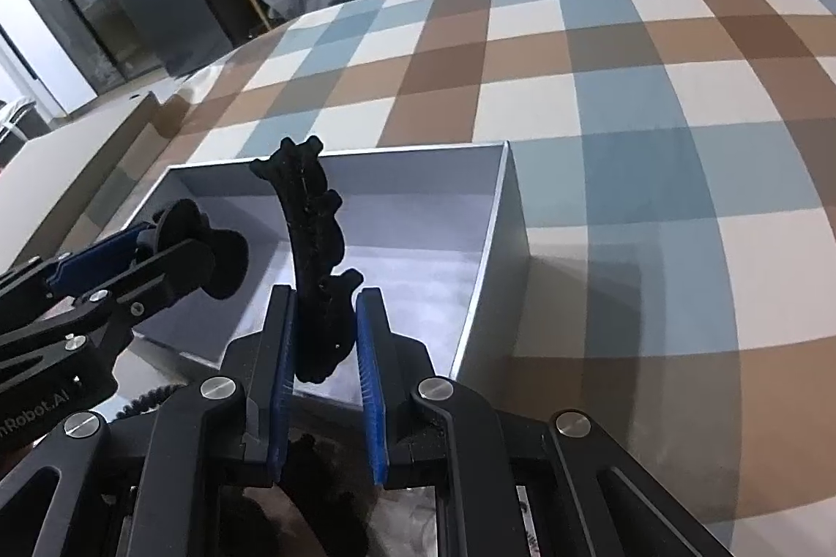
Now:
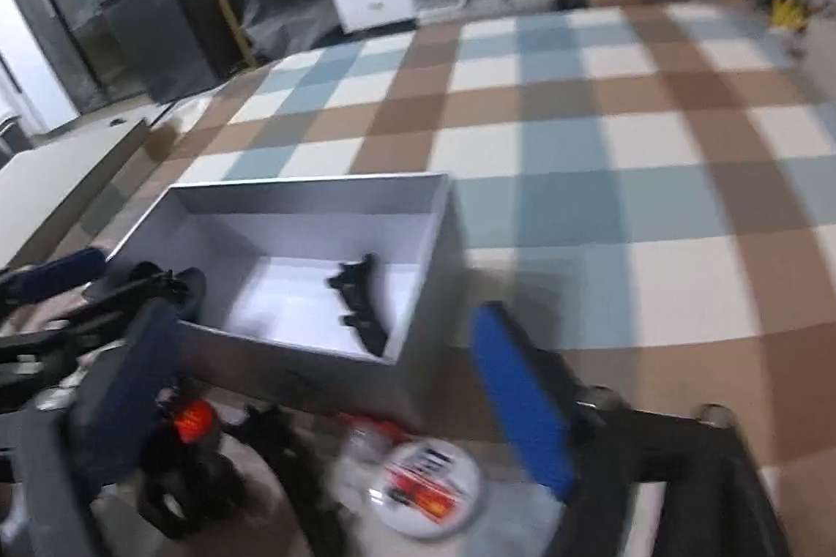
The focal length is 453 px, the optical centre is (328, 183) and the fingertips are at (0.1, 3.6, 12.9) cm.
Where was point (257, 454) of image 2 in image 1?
[287, 497]
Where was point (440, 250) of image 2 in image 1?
[499, 233]
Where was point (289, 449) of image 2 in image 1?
[330, 490]
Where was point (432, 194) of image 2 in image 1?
[490, 167]
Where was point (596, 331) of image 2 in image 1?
[681, 333]
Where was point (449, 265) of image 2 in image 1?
[509, 252]
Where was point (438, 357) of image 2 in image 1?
[499, 370]
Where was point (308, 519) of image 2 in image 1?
out of view
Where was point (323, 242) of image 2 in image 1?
[359, 226]
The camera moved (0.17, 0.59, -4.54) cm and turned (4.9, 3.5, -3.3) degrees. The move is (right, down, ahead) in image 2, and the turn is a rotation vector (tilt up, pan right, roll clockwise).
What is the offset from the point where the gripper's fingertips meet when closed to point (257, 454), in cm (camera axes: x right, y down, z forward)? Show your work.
Same point in image 1: (287, 497)
Lens distortion: too large to triangulate
Estimated depth ≈ 17.5 cm
Right of the camera ≈ -3.2 cm
Down from the camera ≈ 12.1 cm
Offset = (right, down, depth) − fingertips = (-3.2, 12.1, 17.5) − (0.1, 3.6, 12.9) = (-3.3, 8.5, 4.6) cm
Between the fingers? no
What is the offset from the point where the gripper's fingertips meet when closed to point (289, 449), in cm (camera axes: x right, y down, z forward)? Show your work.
Same point in image 1: (330, 490)
Lens distortion: too large to triangulate
Estimated depth ≈ 17.3 cm
Right of the camera ≈ -1.7 cm
Down from the camera ≈ 11.7 cm
Offset = (right, down, depth) − fingertips = (-1.7, 11.7, 17.3) − (0.1, 3.6, 12.9) = (-1.8, 8.1, 4.4) cm
Between the fingers? no
